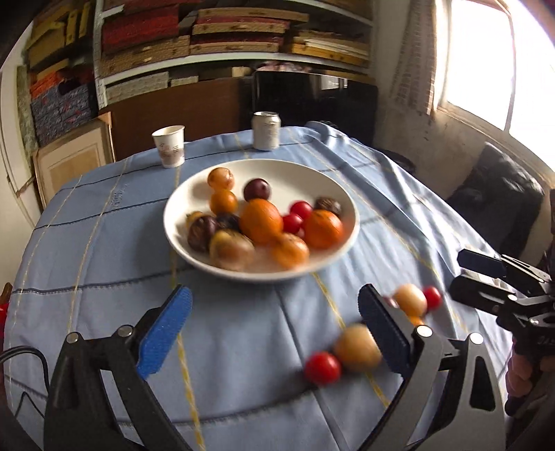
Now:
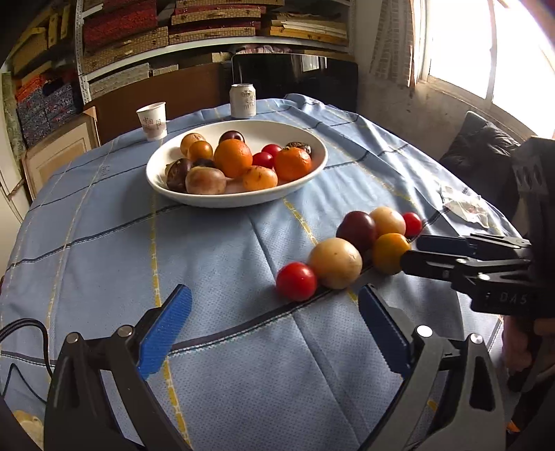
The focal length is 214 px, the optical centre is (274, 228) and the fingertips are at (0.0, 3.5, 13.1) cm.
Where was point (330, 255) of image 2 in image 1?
[356, 348]
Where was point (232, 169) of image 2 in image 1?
[261, 235]
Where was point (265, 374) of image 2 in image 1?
[288, 443]
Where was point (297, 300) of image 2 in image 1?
[321, 385]
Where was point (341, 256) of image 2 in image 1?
[366, 349]
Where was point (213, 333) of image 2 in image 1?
[241, 407]
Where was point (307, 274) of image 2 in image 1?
[334, 367]
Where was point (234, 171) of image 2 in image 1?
[262, 238]
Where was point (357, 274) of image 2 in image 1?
[377, 363]
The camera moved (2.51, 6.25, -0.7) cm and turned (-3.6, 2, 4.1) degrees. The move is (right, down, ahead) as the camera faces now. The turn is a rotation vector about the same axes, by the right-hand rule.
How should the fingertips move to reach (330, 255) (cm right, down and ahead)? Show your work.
Same point in image 1: (356, 348)
Lens distortion: too large to triangulate
Depth by eye ~ 15.9 cm
Right of the camera ~ 4.3 cm
Down from the camera ~ 2.1 cm
Offset = (right, down, depth) - fingertips = (4.3, 2.1, 15.9) - (0.0, 3.5, 13.1) = (4.3, -1.4, 2.8) cm
Between the fingers? no
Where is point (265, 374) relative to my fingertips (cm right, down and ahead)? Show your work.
Same point in image 1: (288, 443)
Lens distortion: too large to triangulate
Depth by eye ~ 11.9 cm
Right of the camera ~ -0.6 cm
Down from the camera ~ 9.7 cm
Offset = (right, down, depth) - fingertips = (-0.6, 9.7, 11.9) - (0.0, 3.5, 13.1) = (-0.6, 6.2, -1.2) cm
Between the fingers? no
